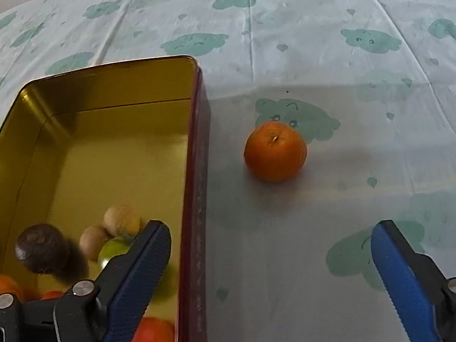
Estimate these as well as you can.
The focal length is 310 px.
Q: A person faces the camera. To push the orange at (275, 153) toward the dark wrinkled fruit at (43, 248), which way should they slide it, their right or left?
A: right
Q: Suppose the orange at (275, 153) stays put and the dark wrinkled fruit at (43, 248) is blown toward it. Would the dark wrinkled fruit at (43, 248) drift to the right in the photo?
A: yes
